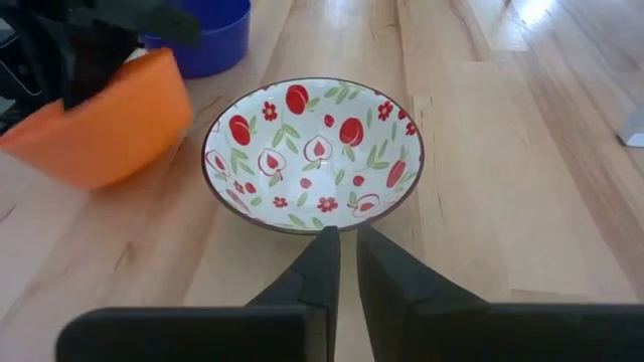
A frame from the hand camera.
In its own frame, the gripper should go toward the tilted orange bowl near (111, 115) by 12.9 centimetres left and 2.8 centimetres up.
The side offset from the fingertips to the speckled bowl near (313, 151) works out to 1.6 centimetres left.
Along where the gripper points, the separation between its tips and the speckled bowl near (313, 151) is 12.9 centimetres.
The forward distance from the fingertips along the tool axis to the tilted orange bowl near (111, 115) is 8.9 centimetres.
